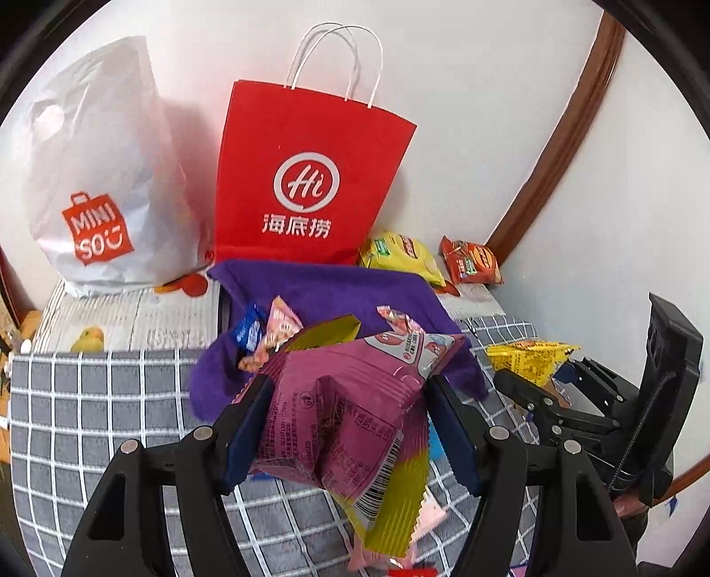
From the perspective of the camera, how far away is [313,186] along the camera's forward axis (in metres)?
0.32

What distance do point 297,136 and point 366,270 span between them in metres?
0.23

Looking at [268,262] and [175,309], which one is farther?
[268,262]

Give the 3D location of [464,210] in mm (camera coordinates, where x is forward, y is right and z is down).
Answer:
(583, 274, -235)

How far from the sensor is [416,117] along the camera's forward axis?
0.37m

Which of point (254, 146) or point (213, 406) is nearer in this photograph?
point (213, 406)

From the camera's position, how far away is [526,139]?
1.466ft

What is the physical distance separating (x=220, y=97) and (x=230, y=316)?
305 mm

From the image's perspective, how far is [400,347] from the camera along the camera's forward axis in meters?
0.11

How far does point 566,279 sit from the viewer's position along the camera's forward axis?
0.52 metres

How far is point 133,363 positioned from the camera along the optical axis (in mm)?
222

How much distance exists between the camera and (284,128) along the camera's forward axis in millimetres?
252

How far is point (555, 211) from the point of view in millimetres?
524

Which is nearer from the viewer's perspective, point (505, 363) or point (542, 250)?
point (505, 363)

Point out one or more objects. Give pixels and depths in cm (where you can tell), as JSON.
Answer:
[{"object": "purple towel", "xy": [337, 289], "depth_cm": 42.0}, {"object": "white plastic bag", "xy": [102, 178]}, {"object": "grey blanket", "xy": [89, 422]}]

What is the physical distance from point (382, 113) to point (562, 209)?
55.5cm

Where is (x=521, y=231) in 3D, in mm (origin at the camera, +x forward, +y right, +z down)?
(625, 471, -212)

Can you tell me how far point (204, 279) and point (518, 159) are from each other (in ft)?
2.32
